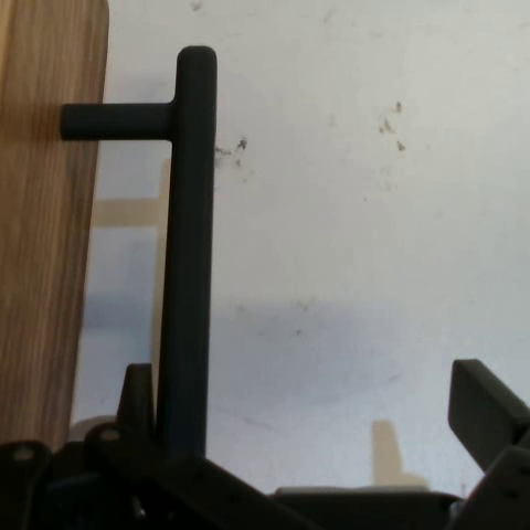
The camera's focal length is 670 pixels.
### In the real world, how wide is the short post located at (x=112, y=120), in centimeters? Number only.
1.2

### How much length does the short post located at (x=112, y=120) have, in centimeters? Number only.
3.9

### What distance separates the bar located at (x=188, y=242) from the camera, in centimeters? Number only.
20.8

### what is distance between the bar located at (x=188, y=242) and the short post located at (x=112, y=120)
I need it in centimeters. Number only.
5.9

